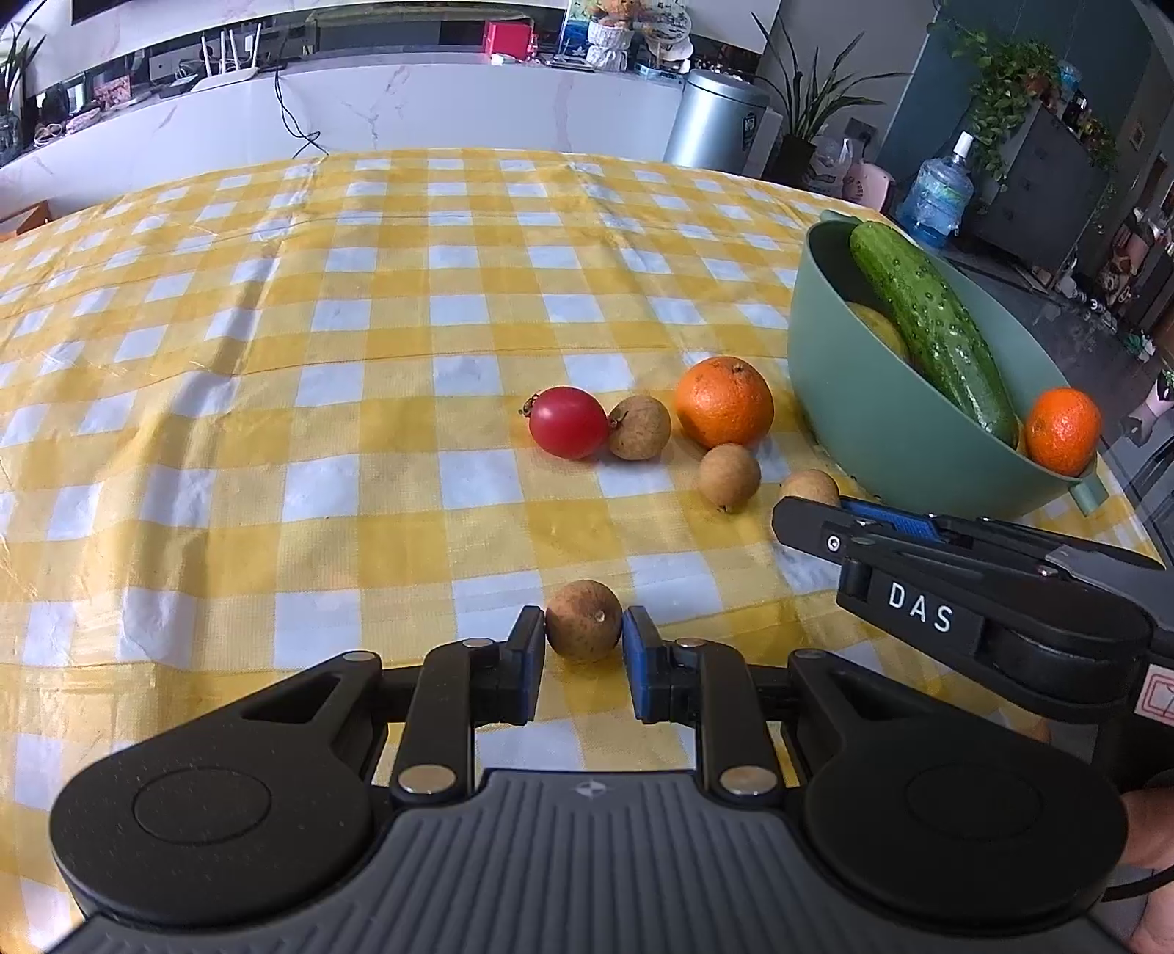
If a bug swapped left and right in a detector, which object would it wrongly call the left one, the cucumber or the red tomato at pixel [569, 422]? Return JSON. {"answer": "the cucumber"}
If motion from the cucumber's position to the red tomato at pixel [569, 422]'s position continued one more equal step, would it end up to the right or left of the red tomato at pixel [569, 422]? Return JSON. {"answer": "left"}
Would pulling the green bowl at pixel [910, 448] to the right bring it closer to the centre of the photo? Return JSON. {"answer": "no"}
